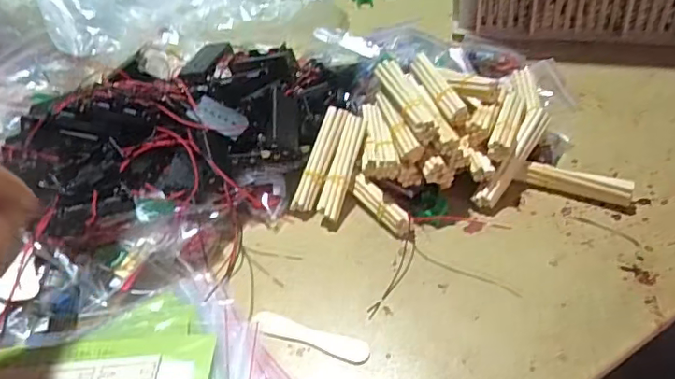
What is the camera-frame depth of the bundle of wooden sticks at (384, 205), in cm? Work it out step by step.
Opposite edges: (353, 181), (409, 230)
Physical size across the view ≈ 6.5 cm
Apparent size = √((409 − 353)² + (230 − 181)²) = 74 px
Focal length ≈ 560 px
Depth = focal length × physical size ÷ apparent size = 560 × 6.5 ÷ 74 = 49.2 cm
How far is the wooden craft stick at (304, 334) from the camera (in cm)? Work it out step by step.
Opposite edges: (252, 320), (370, 356)
Physical size across the view ≈ 9.1 cm
Apparent size = √((370 − 252)² + (356 − 320)²) = 123 px
Depth = focal length × physical size ÷ apparent size = 560 × 9.1 ÷ 123 = 41.4 cm
